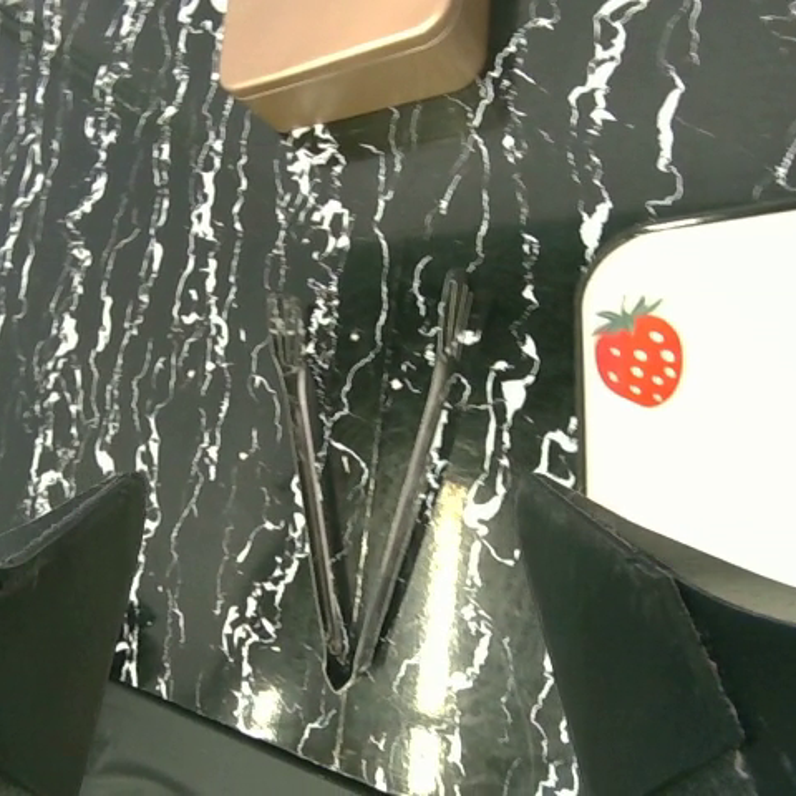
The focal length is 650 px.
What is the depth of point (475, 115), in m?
0.44
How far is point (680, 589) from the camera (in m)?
0.08
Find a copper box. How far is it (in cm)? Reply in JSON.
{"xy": [307, 62], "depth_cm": 43.2}
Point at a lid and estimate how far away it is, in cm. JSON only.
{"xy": [282, 42], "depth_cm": 44.5}
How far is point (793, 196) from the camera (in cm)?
33.3
